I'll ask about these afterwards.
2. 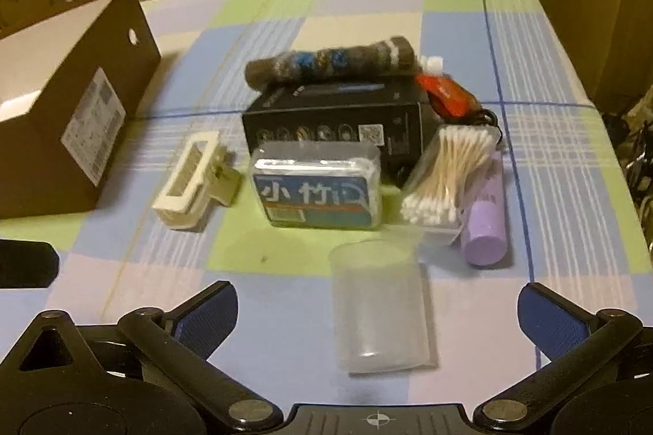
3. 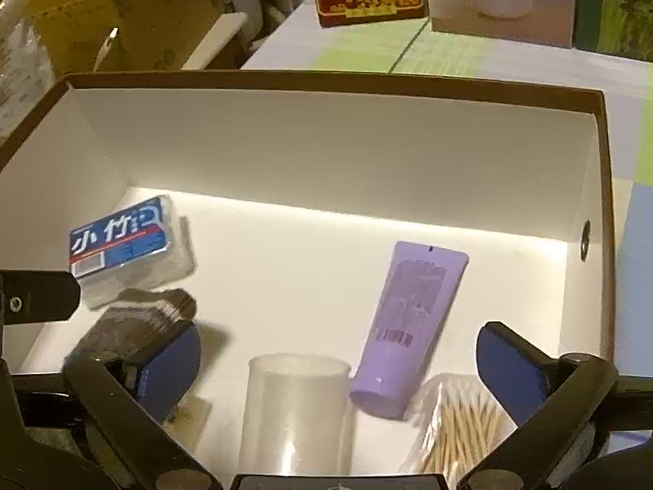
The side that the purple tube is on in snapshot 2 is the right.
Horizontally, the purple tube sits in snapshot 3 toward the right.
